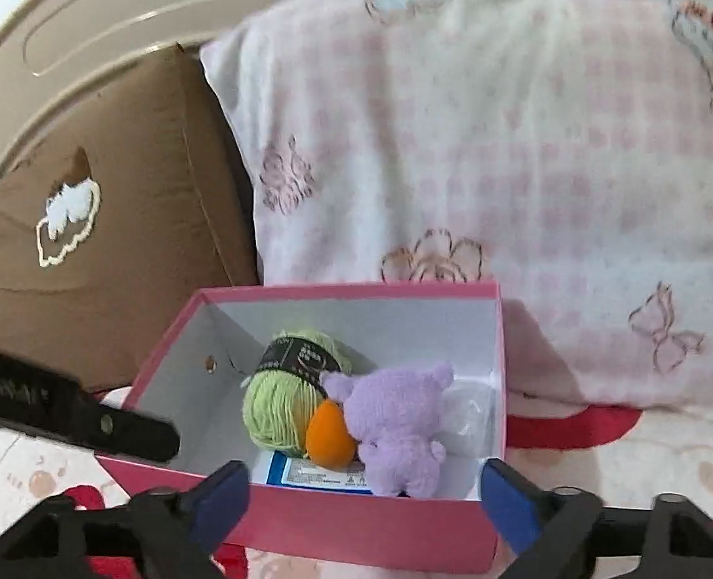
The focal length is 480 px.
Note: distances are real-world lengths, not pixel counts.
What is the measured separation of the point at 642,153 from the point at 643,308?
12.8cm

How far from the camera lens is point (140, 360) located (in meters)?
0.499

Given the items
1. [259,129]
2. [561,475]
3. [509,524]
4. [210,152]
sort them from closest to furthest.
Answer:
[509,524] < [561,475] < [259,129] < [210,152]

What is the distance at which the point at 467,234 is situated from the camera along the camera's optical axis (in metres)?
0.401

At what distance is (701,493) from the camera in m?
0.281

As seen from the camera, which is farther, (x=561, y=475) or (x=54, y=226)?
(x=54, y=226)

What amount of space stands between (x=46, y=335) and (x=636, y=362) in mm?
638

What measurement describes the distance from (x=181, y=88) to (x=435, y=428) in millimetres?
423

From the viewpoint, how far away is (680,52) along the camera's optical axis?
29.3 centimetres

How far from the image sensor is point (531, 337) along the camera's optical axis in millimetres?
393

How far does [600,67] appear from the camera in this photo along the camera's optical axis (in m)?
0.321

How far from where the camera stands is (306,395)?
375 millimetres

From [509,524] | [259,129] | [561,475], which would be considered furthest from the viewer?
[259,129]

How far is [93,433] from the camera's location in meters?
0.139

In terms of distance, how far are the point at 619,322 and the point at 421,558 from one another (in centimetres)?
24.6

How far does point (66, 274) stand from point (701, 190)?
650 mm

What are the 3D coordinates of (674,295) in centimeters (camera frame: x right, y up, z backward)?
(26.2, 0.5, -33.0)

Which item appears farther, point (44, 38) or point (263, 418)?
point (44, 38)

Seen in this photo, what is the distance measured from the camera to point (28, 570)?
0.049 metres

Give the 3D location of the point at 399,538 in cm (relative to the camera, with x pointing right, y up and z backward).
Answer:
(2.6, -15.2, -26.3)

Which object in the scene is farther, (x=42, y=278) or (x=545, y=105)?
(x=42, y=278)

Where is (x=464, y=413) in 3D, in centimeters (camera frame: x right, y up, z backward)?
(8.9, -10.1, -37.4)

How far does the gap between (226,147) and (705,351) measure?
0.514 m
